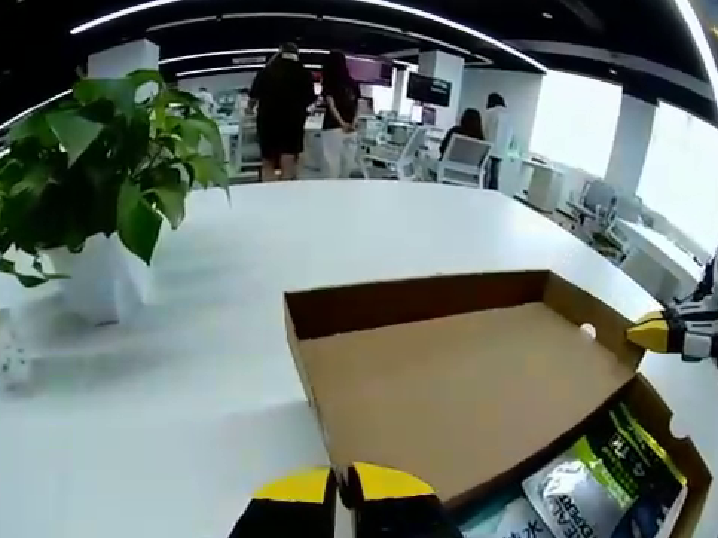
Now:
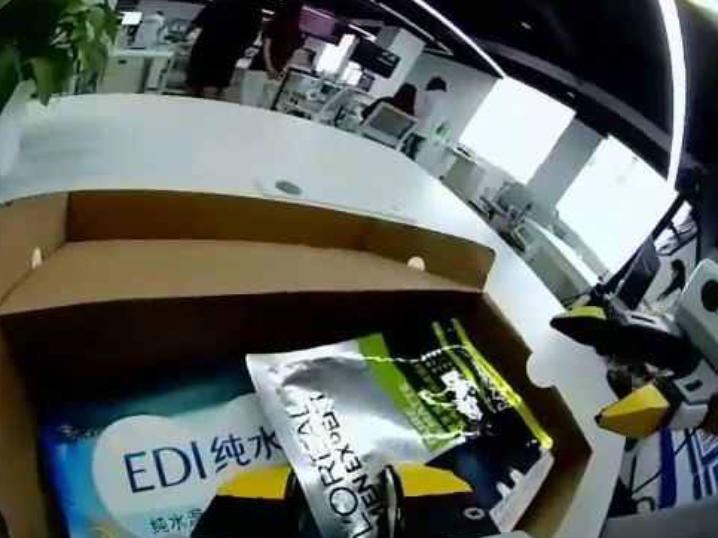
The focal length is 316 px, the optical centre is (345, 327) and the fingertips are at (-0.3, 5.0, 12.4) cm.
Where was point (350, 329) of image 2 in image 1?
[570, 439]
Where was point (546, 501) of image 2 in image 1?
[681, 525]
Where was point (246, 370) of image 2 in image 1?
[520, 488]
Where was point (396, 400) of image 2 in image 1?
[601, 482]
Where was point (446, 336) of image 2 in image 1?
[619, 420]
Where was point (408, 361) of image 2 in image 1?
[601, 450]
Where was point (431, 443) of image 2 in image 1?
[623, 506]
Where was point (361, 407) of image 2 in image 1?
[585, 494]
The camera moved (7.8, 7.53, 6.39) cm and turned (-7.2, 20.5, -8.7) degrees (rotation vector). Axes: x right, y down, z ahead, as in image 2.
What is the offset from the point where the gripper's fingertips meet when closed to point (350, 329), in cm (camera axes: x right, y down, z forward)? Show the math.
Match in image 1: (570, 439)
Lens distortion: too large to triangulate
Depth by eye ≈ 17.2 cm
Right of the camera = (x - centre x) * depth / focal length = (350 - 345) * 17.2 / 316 = 0.3 cm
Down from the camera = (y - centre y) * depth / focal length = (329 - 327) * 17.2 / 316 = 0.1 cm
From the fingertips = (right, down, depth) - fingertips = (0.3, 0.1, 17.2) - (-0.3, 5.0, 12.4) = (0.6, -4.9, 4.8) cm
Between the fingers? no
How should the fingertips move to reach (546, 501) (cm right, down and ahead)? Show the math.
Match in image 1: (681, 525)
Lens distortion: too large to triangulate
Depth by eye ≈ 14.1 cm
Right of the camera ≈ 12.2 cm
Down from the camera ≈ 10.6 cm
From the fingertips = (right, down, depth) - fingertips = (12.2, 10.6, 14.1) - (-0.3, 5.0, 12.4) = (12.5, 5.6, 1.7) cm
Between the fingers? no
